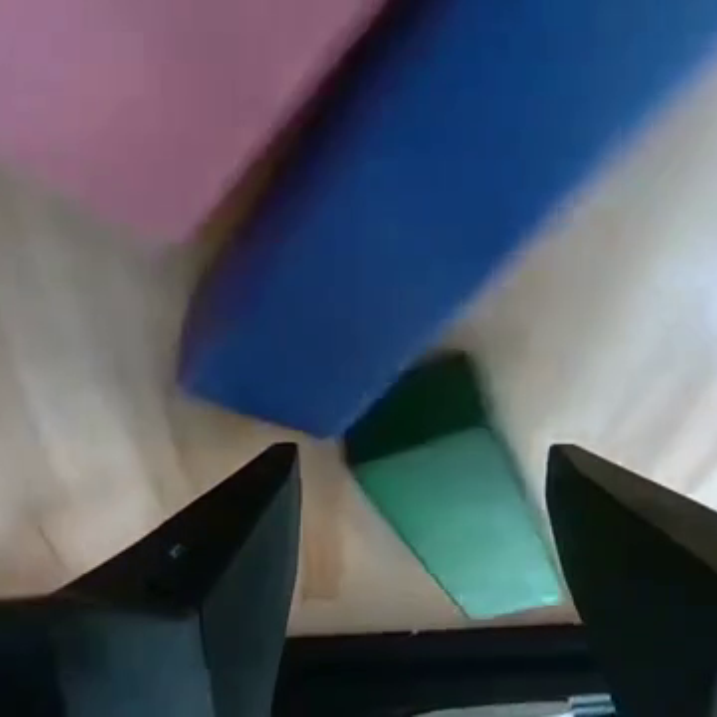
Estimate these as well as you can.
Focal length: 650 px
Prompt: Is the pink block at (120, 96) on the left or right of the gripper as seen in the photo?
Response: Looks like left.

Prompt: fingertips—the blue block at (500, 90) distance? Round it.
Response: 6 centimeters.

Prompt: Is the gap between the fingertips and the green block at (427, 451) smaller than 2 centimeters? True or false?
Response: True.

